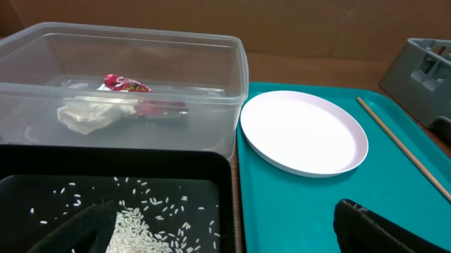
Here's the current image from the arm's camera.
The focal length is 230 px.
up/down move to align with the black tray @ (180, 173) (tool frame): Down: 9 centimeters
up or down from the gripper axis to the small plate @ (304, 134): Down
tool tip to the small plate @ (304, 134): 28 centimeters
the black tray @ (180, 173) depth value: 27 centimeters
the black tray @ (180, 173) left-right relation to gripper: Left
